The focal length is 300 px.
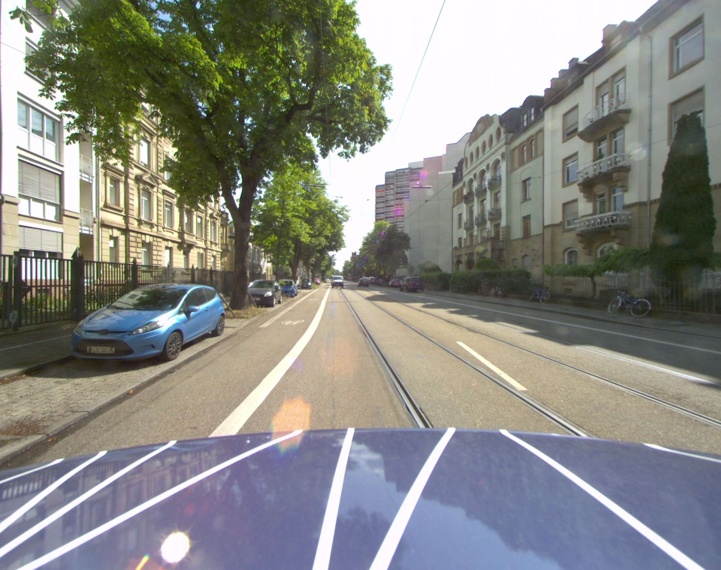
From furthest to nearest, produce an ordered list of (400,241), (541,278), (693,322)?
1. (400,241)
2. (541,278)
3. (693,322)

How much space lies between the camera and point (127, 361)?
5.01 meters

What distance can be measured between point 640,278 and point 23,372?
1004 inches

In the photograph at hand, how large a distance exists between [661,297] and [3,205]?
2677cm

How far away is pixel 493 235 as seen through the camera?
33444 mm

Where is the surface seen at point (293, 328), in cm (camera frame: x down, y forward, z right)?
(146, 992, -227)

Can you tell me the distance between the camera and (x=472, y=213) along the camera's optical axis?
39.4 m

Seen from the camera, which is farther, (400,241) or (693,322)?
(400,241)

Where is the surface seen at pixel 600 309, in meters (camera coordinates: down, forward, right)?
(1.10, 13.70, 10.74)

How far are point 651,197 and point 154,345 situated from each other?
2437cm

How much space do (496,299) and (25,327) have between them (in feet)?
74.7

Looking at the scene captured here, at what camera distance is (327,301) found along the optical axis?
20.1m

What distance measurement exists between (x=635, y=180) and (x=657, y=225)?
876 centimetres

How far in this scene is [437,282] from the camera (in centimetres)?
3459

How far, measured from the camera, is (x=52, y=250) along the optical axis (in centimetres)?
1425

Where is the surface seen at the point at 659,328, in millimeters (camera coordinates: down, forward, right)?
(1431, 10227, 9907)

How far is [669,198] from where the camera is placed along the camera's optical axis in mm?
11367

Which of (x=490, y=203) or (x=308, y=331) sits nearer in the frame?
(x=308, y=331)

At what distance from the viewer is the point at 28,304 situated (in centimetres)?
765

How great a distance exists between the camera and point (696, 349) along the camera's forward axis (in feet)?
24.2

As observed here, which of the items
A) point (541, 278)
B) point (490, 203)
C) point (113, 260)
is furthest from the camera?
point (490, 203)

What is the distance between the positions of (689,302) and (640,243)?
8176 mm

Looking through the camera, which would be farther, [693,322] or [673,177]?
[673,177]
